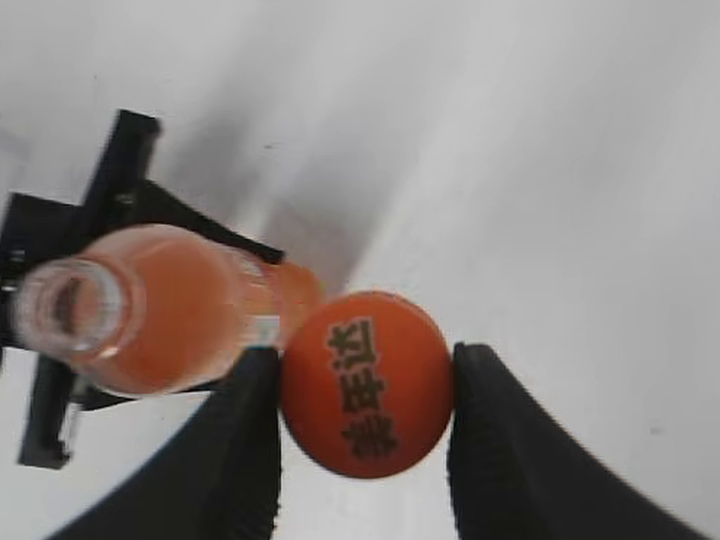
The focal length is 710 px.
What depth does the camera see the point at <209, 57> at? 18 inches
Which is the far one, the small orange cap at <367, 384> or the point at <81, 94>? the point at <81, 94>
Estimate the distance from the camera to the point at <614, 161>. 16 inches
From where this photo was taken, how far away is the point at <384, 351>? 4 inches
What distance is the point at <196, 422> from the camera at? 4 inches
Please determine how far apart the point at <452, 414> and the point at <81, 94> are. 16 inches
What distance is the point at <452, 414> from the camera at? 5 inches
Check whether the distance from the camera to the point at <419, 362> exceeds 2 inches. yes
